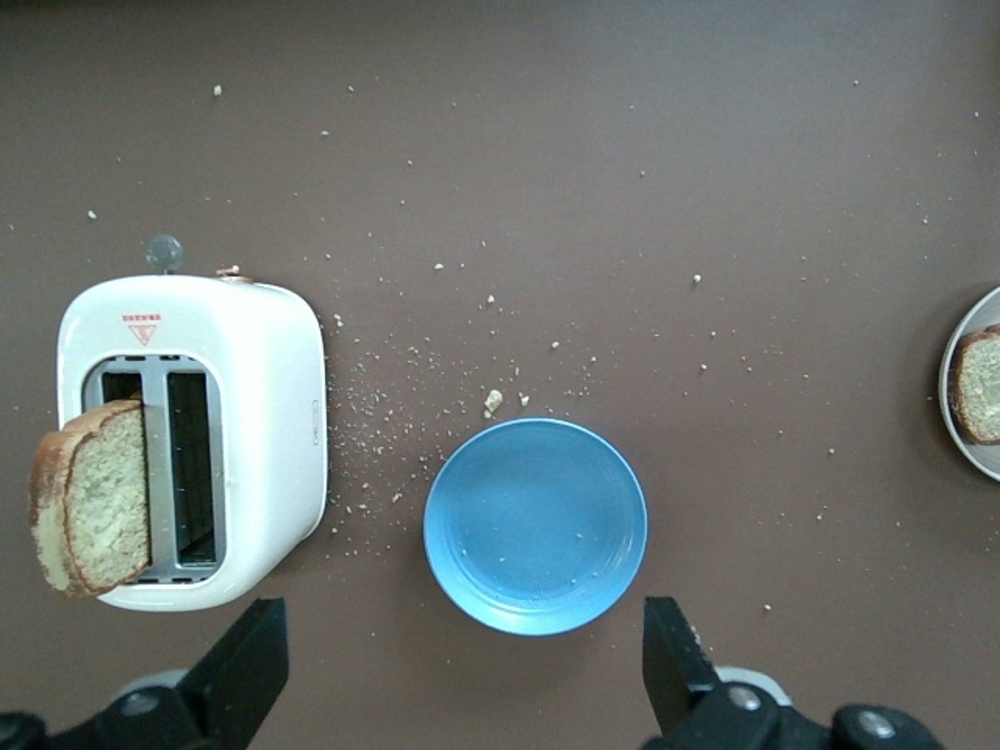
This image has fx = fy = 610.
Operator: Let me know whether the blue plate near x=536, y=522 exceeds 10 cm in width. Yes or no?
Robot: Yes.
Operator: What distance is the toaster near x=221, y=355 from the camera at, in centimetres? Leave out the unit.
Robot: 37.9
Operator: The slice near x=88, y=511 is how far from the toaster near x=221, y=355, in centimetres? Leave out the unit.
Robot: 11.5
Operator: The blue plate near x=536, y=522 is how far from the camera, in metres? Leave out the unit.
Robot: 0.552
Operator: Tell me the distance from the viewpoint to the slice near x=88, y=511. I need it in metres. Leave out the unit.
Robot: 0.343
